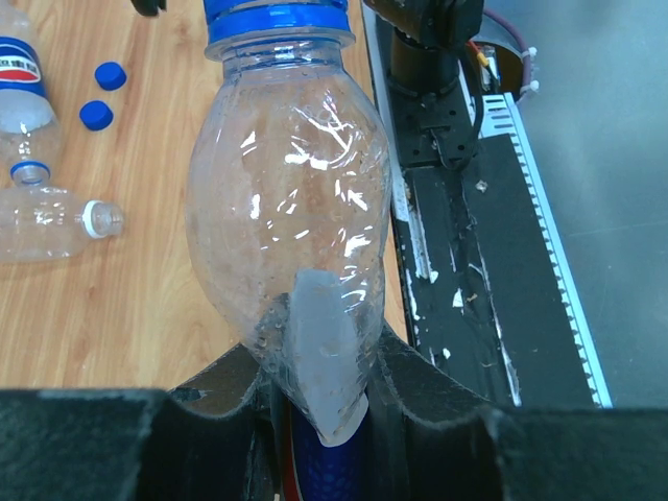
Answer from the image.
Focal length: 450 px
From the surface at x=257, y=371 to the Pepsi-labelled bottle at pixel x=8, y=99 it is 18.1 inches.
From the surface at x=363, y=41 to the surface at x=235, y=256 it is 18.1 inches.
From the surface at x=65, y=200 to the surface at x=171, y=259 it is 3.8 inches.
